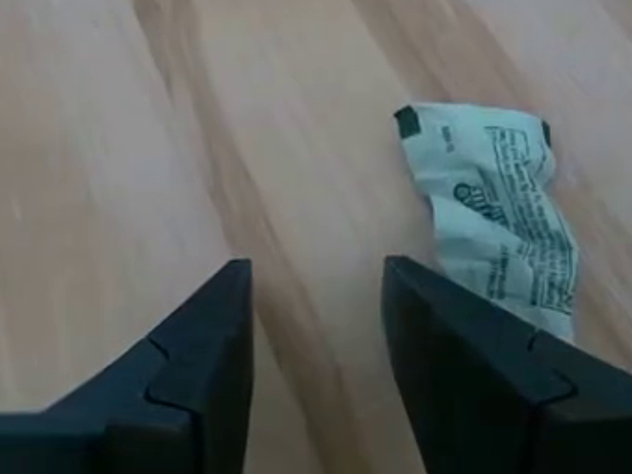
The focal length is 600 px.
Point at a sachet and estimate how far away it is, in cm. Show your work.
Pixel: (547, 303)
Edges: (433, 236), (556, 207)
Size in pixels = √((556 − 433)² + (236 − 207)²) = 126 px
Real size ≈ 2.2 cm
Distance from the camera = focal length × real size ÷ size in pixels = 600 × 2.2 ÷ 126 = 10.5 cm
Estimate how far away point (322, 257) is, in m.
0.109
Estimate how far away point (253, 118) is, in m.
0.122
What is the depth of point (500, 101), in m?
0.116
